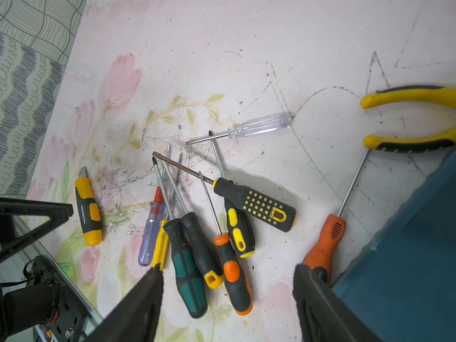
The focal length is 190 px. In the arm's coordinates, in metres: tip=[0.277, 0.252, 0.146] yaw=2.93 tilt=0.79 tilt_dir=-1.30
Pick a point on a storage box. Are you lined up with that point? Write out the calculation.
Storage box: at (429, 236)
Where the gripper would land if it went straight down: (278, 243)
Gap right in the picture ~ 0.127 m
Gap up in the picture ~ 0.013 m
Picture right, in the arm's axes = (cos(yaw), sin(yaw)) = (cos(2.93), sin(2.93)) = (-0.978, 0.210)
Picture up, in the arm's axes = (-sin(yaw), cos(yaw)) = (-0.210, -0.978)
Move = gap right * picture right + gap up * picture up = 0.127 * (-0.978, 0.210) + 0.013 * (-0.210, -0.978) = (-0.127, 0.014) m
Target = tip + move = (0.277, 0.252) + (-0.127, 0.014) = (0.150, 0.266) m
Distance to move = sqrt((-0.127)**2 + 0.014**2) = 0.128 m
Lined up (within 0.02 m)? 0.128 >= 0.02, so no
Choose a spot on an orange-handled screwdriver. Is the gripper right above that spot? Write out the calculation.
Orange-handled screwdriver: at (324, 245)
Where the gripper would land if it went straight down: (278, 243)
Gap right in the picture ~ 0.046 m
Gap up in the picture ~ 0.003 m
Picture right, in the arm's axes = (cos(yaw), sin(yaw)) = (cos(2.93), sin(2.93)) = (-0.978, 0.210)
Picture up, in the arm's axes = (-sin(yaw), cos(yaw)) = (-0.210, -0.978)
Move = gap right * picture right + gap up * picture up = 0.046 * (-0.978, 0.210) + 0.003 * (-0.210, -0.978) = (-0.046, 0.007) m
Target = tip + move = (0.277, 0.252) + (-0.046, 0.007) = (0.231, 0.259) m
Distance to move = sqrt((-0.046)**2 + 0.007**2) = 0.047 m
Lined up (within 0.02 m)? 0.047 >= 0.02, so no
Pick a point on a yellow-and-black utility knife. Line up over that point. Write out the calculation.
Yellow-and-black utility knife: at (88, 211)
Where the gripper would land if it went straight down: (278, 243)
Gap right in the picture ~ -0.319 m
Gap up in the picture ~ 0.032 m
Picture right, in the arm's axes = (cos(yaw), sin(yaw)) = (cos(2.93), sin(2.93)) = (-0.978, 0.210)
Picture up, in the arm's axes = (-sin(yaw), cos(yaw)) = (-0.210, -0.978)
Move = gap right * picture right + gap up * picture up = -0.319 * (-0.978, 0.210) + 0.032 * (-0.210, -0.978) = (0.305, -0.098) m
Target = tip + move = (0.277, 0.252) + (0.305, -0.098) = (0.582, 0.154) m
Distance to move = sqrt(0.305**2 + (-0.098)**2) = 0.320 m
Lined up before moving (within 0.02 m)? 0.320 >= 0.02, so no
